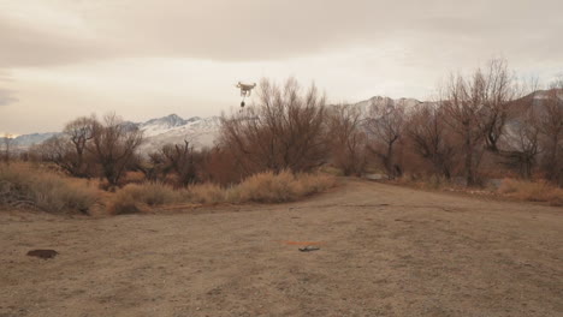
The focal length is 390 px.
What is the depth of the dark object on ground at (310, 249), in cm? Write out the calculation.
Opposite edges: (297, 249), (319, 247)
True size: about 32.0 cm
Apparent size = sqrt((319 - 297)^2 + (249 - 247)^2) = 22 px
Depth = focal length * true size / apparent size = 390 * 32.0 / 22 = 567.3 cm
